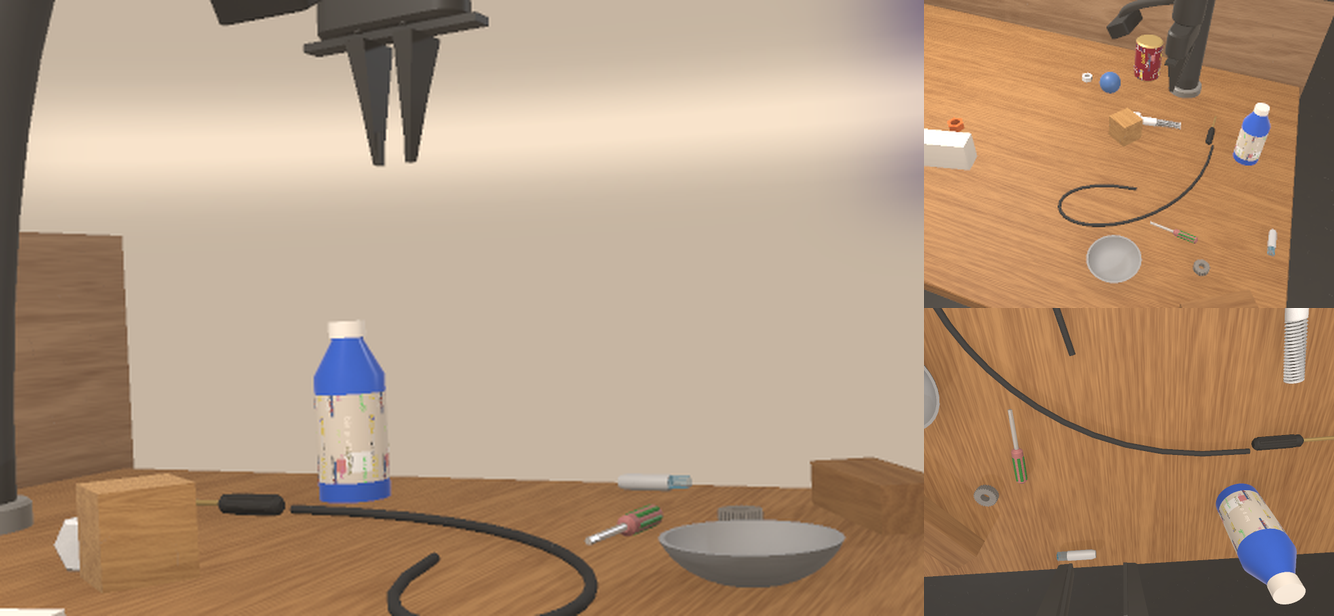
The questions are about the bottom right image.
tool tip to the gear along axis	23 cm
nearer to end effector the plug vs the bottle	The bottle
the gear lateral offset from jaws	17 cm left
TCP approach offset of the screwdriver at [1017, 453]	22 cm
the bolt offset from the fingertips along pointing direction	22 cm
